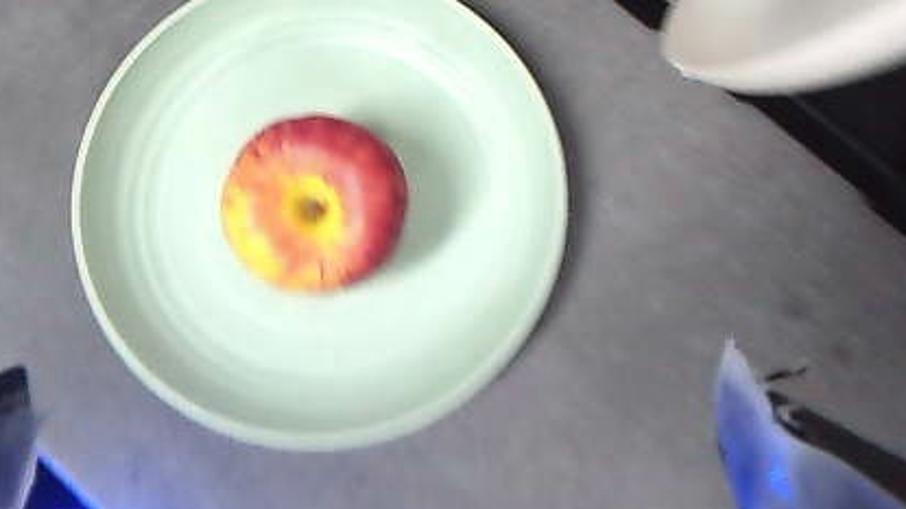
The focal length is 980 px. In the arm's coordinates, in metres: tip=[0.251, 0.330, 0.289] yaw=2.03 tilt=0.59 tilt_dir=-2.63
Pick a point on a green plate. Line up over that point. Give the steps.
Green plate: at (356, 363)
Spot straight below the gripper: (400, 417)
Gap right in the picture ≈ -0.018 m
Gap up in the picture ≈ 0.021 m
Picture right, in the arm's axes = (cos(yaw), sin(yaw)) = (cos(2.03), sin(2.03)) = (-0.443, 0.896)
Picture up, in the arm's axes = (-sin(yaw), cos(yaw)) = (-0.896, -0.443)
Move = gap right · picture right + gap up · picture up = -0.018 · (-0.443, 0.896) + 0.021 · (-0.896, -0.443) = (-0.011, -0.025) m
Target = tip + move = (0.251, 0.330) + (-0.011, -0.025) = (0.240, 0.305) m
Distance to move = √((-0.011)² + (-0.025)²) = 0.027 m
Already lined up (within 0.02 m)? 0.027 ≥ 0.02, so no
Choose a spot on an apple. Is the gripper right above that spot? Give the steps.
Apple: at (313, 188)
Spot straight below the gripper: (400, 417)
Gap right in the picture ≈ -0.031 m
Gap up in the picture ≈ 0.079 m
Picture right, in the arm's axes = (cos(yaw), sin(yaw)) = (cos(2.03), sin(2.03)) = (-0.443, 0.896)
Picture up, in the arm's axes = (-sin(yaw), cos(yaw)) = (-0.896, -0.443)
Move = gap right · picture right + gap up · picture up = -0.031 · (-0.443, 0.896) + 0.079 · (-0.896, -0.443) = (-0.057, -0.063) m
Target = tip + move = (0.251, 0.330) + (-0.057, -0.063) = (0.194, 0.267) m
Distance to move = √((-0.057)² + (-0.063)²) = 0.085 m
Lined up (within 0.02 m)? 0.085 ≥ 0.02, so no
